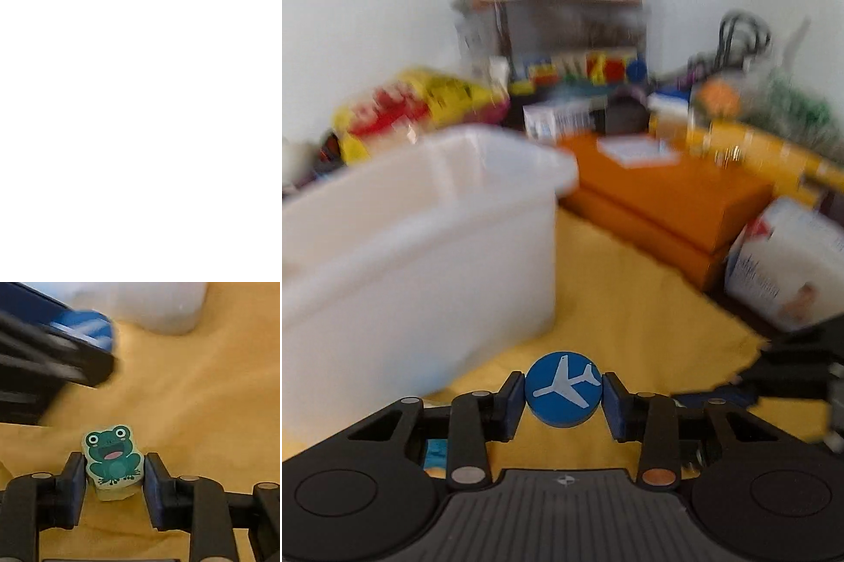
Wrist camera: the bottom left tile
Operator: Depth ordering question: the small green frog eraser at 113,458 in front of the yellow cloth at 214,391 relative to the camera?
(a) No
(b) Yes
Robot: (b) Yes
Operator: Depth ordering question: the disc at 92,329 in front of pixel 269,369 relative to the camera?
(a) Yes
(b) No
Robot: (a) Yes
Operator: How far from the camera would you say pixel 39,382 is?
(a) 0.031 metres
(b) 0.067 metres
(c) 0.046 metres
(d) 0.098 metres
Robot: (d) 0.098 metres
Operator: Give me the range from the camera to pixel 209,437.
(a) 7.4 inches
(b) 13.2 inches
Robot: (a) 7.4 inches
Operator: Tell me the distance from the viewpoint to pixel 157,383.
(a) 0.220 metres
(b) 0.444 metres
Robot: (a) 0.220 metres
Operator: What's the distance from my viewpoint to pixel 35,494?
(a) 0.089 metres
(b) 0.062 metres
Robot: (a) 0.089 metres
